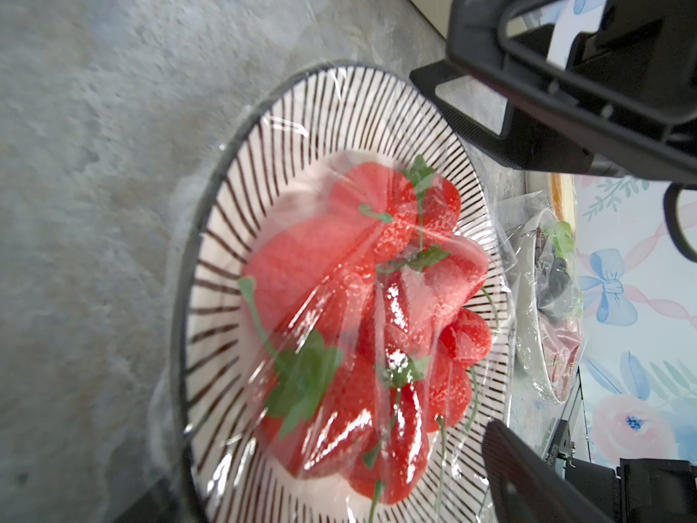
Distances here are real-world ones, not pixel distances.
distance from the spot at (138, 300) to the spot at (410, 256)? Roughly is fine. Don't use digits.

nine centimetres

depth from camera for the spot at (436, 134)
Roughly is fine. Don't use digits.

fifteen centimetres

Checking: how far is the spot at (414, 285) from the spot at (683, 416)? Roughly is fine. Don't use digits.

seventy-four centimetres

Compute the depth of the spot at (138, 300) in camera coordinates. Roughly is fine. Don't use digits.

nine centimetres

